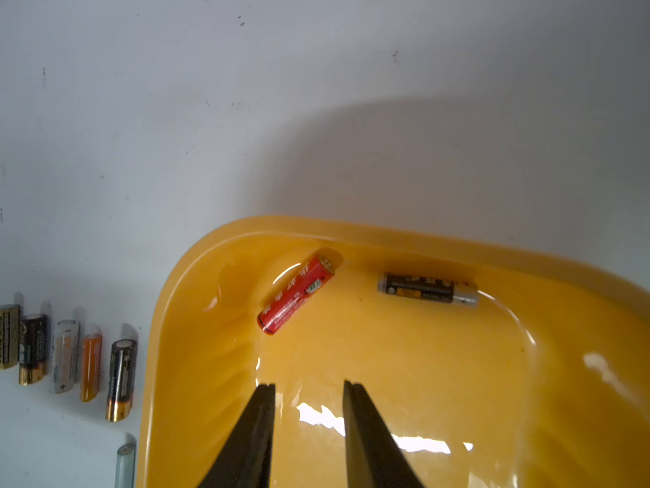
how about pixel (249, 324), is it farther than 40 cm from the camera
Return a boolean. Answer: false
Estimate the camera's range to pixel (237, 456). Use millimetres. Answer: 64 mm
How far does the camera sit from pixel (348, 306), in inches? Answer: 5.5 in
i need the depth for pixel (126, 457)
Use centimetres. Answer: 17.9 cm
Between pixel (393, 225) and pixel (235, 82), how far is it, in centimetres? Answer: 11.8 cm
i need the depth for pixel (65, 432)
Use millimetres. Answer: 195 mm
